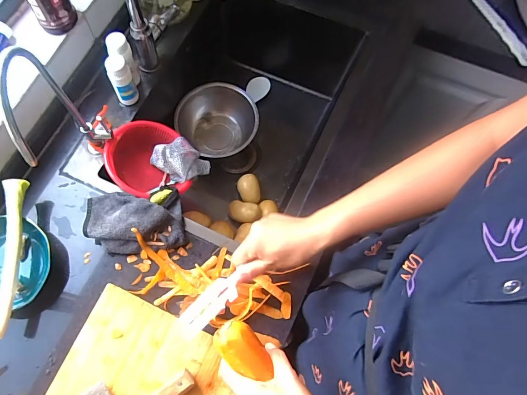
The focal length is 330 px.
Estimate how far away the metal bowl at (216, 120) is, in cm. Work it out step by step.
Edge pixels: (173, 120), (259, 120)
Physical span ≈ 21.8 cm
Apparent span = 259 − 173 = 86 px
Distance from the camera = focal length × physical span ÷ apparent span = 330 × 21.8 ÷ 86 = 83.7 cm
